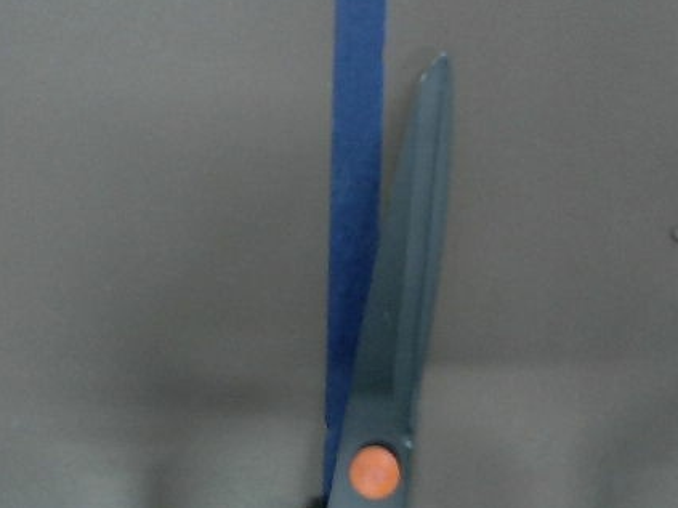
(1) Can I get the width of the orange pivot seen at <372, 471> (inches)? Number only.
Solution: 0.4
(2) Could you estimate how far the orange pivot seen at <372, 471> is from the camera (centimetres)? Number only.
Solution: 14.4
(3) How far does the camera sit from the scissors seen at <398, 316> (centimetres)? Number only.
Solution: 14.5
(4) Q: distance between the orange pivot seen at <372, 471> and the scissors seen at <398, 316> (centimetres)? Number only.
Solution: 3.1
